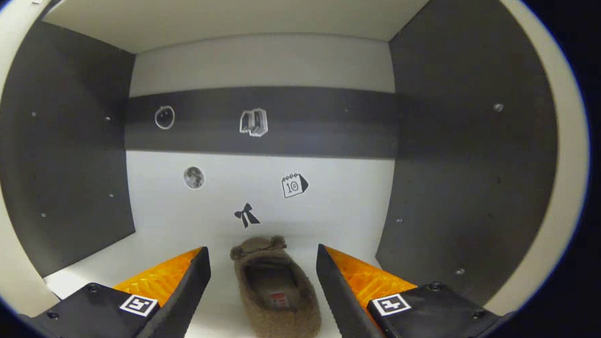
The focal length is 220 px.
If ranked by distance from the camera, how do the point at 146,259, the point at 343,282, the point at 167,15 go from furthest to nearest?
the point at 146,259, the point at 167,15, the point at 343,282

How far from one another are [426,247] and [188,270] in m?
0.249

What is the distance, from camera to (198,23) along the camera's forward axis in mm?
228

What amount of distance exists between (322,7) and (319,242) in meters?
0.414

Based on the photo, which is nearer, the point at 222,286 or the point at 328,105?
the point at 222,286

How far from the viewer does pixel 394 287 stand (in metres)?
0.089

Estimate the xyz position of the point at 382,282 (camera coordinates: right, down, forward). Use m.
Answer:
(0.048, 0.069, 0.095)

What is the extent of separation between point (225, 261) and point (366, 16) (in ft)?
1.611

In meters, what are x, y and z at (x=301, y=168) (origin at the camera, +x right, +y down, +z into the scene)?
(0.001, -0.001, 0.338)

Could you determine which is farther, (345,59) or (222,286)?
(345,59)

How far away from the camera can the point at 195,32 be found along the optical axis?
0.260m

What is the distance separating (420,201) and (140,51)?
577 millimetres

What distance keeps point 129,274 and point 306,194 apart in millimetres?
330

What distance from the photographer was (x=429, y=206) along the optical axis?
0.225 m

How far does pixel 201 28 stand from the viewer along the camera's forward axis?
0.249m

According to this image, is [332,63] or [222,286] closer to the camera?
[222,286]

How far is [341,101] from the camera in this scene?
1.064 ft

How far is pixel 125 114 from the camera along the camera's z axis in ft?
1.017

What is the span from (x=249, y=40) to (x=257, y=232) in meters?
0.382

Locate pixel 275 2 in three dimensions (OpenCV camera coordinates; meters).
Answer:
(-0.019, -0.243, 0.196)

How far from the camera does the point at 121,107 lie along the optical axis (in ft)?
0.961

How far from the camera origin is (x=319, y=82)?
31.9cm

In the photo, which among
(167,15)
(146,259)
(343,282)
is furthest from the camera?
(146,259)
